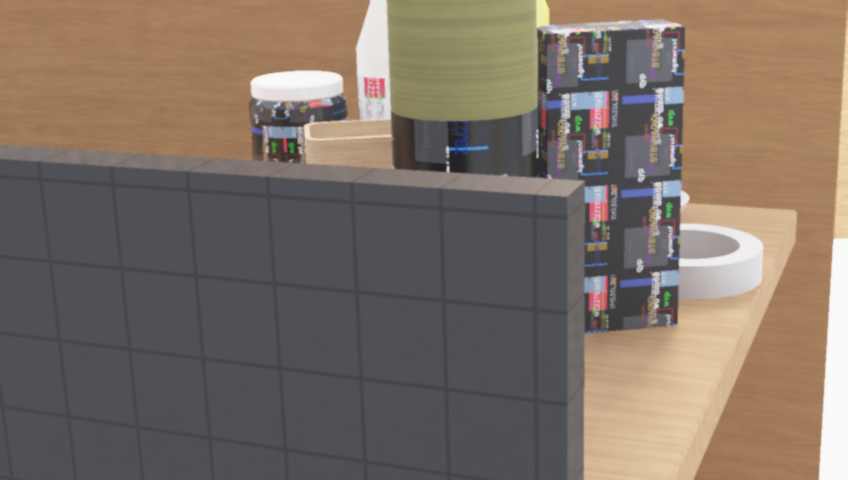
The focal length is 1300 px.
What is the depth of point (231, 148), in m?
1.64
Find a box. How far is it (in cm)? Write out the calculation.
Position in the image: (619, 158)
Endpoints: (611, 22), (611, 330)
Size in pixels = 330 − 22 = 308 px
True size ≈ 19.7 cm
Depth = focal length × true size / size in pixels = 1300 × 19.7 / 308 = 83.1 cm
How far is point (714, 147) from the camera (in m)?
1.41
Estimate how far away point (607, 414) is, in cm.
72.1
